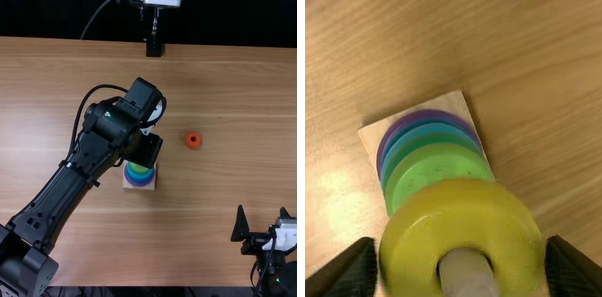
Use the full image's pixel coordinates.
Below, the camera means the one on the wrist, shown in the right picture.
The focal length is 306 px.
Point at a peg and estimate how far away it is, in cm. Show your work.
Position in the image: (468, 282)
Endpoints: (442, 290), (494, 278)
Apparent size = sqrt((494 - 442)^2 + (290 - 278)^2) = 53 px
Real size: about 1.3 cm
Distance = focal length * real size / apparent size = 306 * 1.3 / 53 = 7.5 cm
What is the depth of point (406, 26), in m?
0.233
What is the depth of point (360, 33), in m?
0.229
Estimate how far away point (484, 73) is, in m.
0.250
